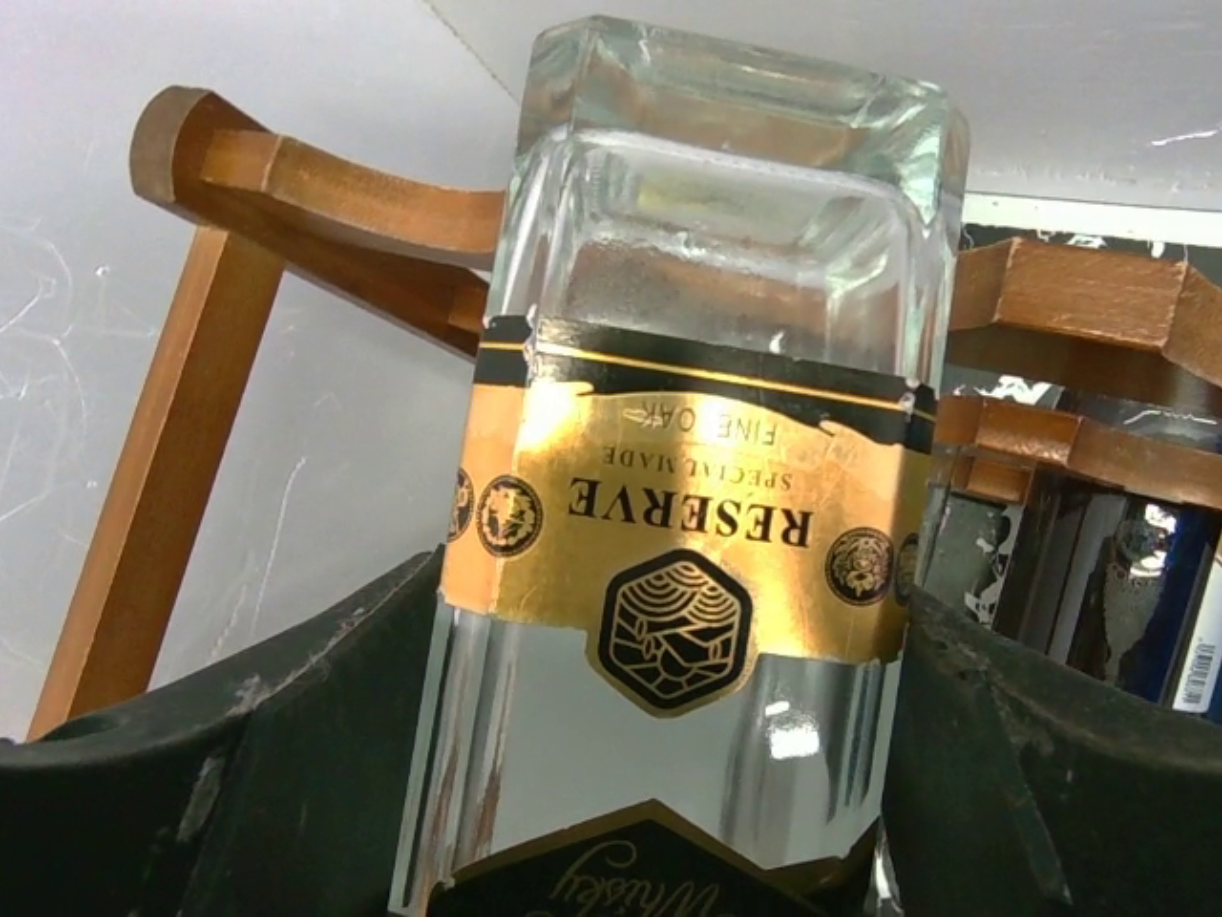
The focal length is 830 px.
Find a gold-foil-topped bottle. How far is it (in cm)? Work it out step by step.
Pixel: (695, 469)
Opposite edges: (463, 459), (918, 527)
Apparent size = √((918 − 463)² + (527 − 459)²) = 460 px
Real size ≈ 5.9 cm
Distance from the camera = focal length × real size / apparent size = 830 × 5.9 / 460 = 10.6 cm
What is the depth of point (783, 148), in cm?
10.9
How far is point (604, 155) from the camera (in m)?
0.11
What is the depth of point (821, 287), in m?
0.11
